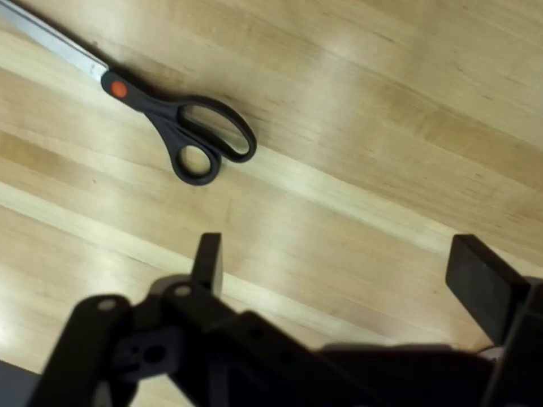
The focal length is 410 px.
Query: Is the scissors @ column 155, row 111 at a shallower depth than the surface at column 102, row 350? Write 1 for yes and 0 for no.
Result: 0
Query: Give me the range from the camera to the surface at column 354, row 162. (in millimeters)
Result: approximately 301 millimeters
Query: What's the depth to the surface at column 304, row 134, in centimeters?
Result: approximately 29.3 centimeters
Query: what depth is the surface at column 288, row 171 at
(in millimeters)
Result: approximately 311 millimeters
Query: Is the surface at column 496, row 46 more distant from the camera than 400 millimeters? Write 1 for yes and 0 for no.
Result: 0
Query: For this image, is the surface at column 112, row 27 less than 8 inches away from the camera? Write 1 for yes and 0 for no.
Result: 0
